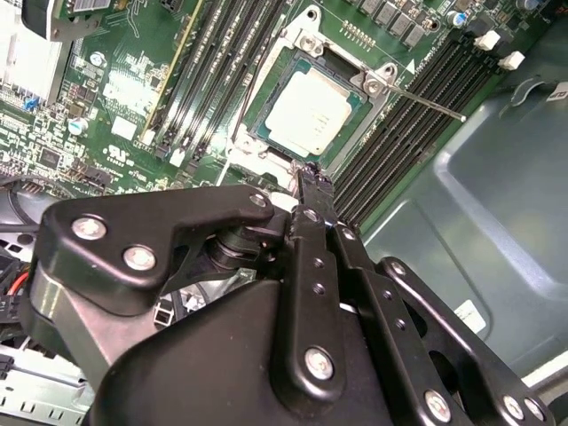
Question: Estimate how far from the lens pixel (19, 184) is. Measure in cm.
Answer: 23.7

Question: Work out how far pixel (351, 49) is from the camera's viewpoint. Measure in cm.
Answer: 20.1

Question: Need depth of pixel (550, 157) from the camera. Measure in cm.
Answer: 16.9

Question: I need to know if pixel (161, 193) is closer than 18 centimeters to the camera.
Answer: yes

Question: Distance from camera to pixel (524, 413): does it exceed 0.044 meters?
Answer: yes

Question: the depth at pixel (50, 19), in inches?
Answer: 5.1

